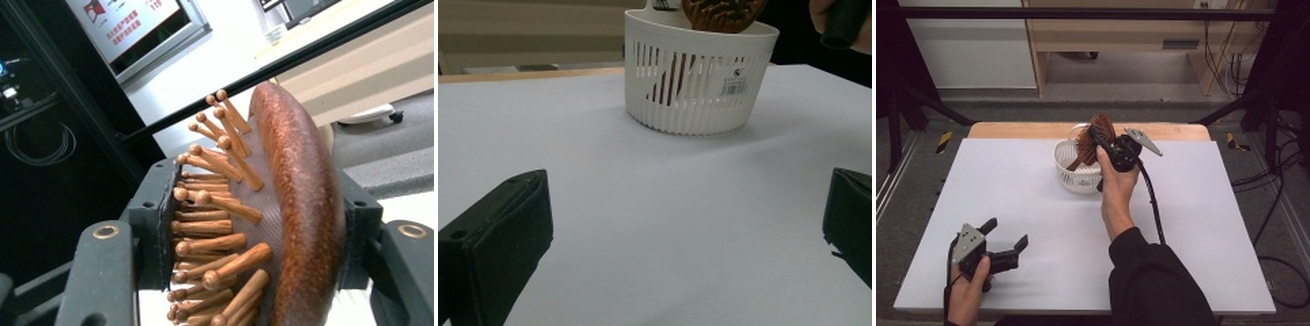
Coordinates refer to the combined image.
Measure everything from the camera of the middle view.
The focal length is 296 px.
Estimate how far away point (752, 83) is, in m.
0.290
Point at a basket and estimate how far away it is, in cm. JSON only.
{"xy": [693, 95], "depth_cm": 27.4}
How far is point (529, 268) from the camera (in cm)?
7.6
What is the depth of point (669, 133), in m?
0.305
